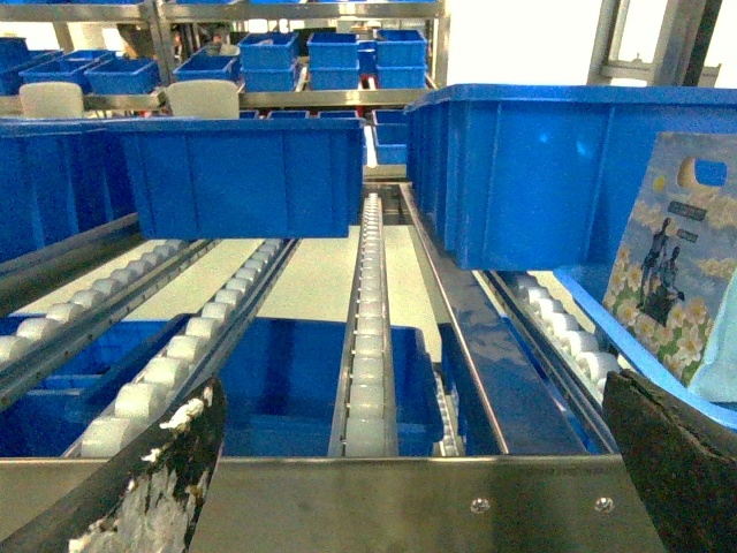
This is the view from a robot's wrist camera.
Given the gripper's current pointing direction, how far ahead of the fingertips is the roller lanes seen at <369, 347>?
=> 8.5 inches
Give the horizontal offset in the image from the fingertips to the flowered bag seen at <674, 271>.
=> 7.1 inches to the right
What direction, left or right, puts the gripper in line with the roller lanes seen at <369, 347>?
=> left
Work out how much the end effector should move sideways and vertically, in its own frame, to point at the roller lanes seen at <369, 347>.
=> 0.6 inches to the left / 6.2 inches down
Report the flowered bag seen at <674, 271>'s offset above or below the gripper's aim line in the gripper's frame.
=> 2.8 inches down
